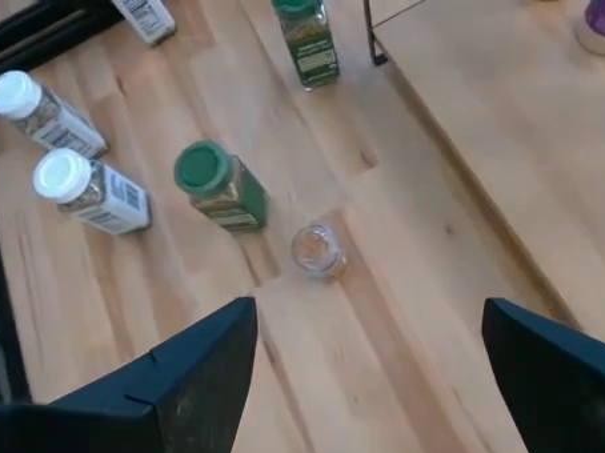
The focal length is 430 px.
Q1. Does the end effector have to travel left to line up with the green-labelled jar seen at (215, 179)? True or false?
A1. true

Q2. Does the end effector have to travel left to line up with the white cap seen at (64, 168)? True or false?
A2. true

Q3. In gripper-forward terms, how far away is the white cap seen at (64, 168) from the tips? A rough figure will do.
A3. Counting only the direction the gripper points, the white cap seen at (64, 168) is ahead of the jaw tips by 26 cm.

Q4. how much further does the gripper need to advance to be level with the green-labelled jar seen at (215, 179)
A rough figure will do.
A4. Along where the gripper points, the separation between its tips and the green-labelled jar seen at (215, 179) is 23 cm.

